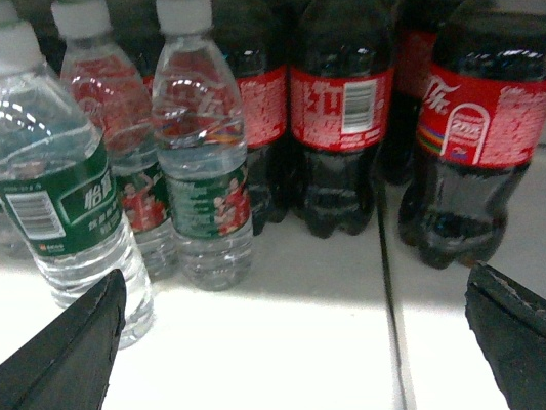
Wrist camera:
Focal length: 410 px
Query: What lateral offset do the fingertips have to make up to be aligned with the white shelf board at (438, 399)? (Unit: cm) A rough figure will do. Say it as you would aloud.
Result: ten centimetres right
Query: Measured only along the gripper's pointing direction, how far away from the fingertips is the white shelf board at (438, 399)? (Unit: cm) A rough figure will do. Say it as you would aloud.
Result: eight centimetres
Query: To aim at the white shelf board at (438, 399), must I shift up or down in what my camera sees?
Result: down
